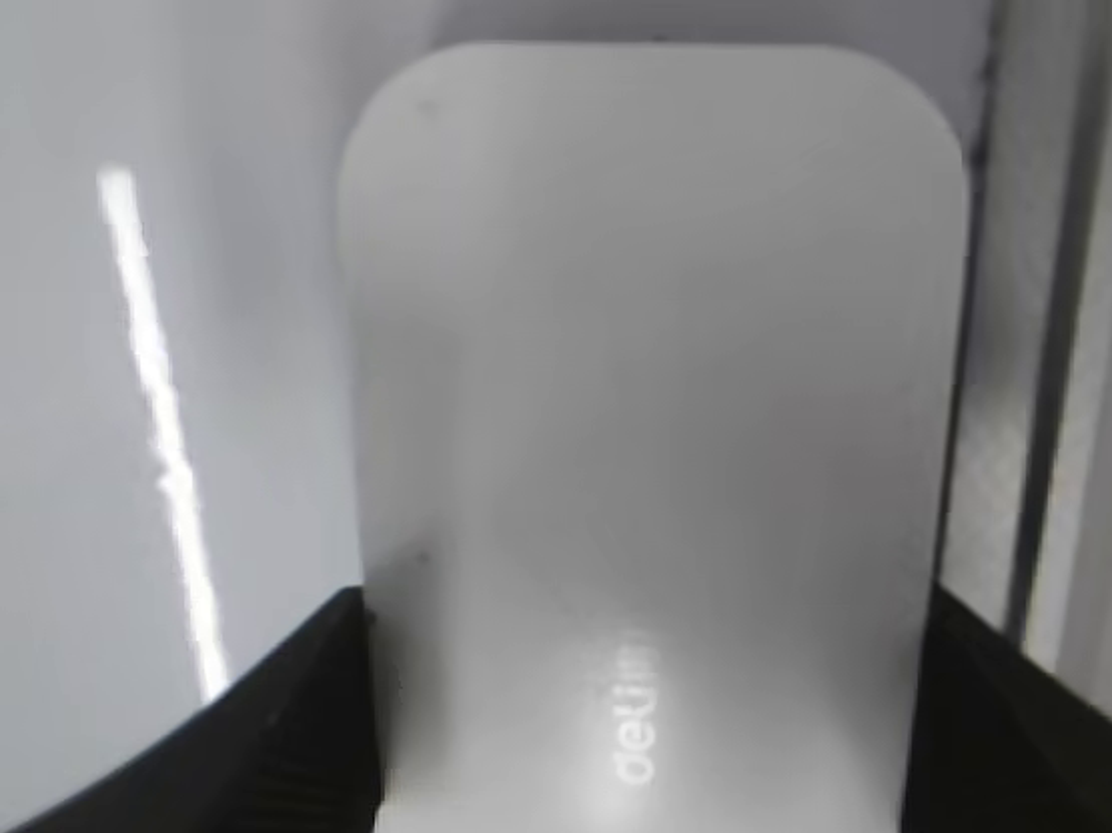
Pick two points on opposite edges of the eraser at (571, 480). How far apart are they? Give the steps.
Physical size ≈ 6.3 cm
Opposite edges: (359, 480), (940, 480)
Apparent size = 940 - 359 = 581 px
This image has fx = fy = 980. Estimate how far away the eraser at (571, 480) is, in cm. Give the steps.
Depth = focal length × physical size / apparent size = 980 × 6.3 / 581 = 10.6 cm
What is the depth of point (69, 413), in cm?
15.5
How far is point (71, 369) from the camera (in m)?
0.152
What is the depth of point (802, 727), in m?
0.112
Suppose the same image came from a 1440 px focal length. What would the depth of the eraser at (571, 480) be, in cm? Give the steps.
Depth = focal length × physical size / apparent size = 1440 × 6.3 / 581 = 15.6 cm
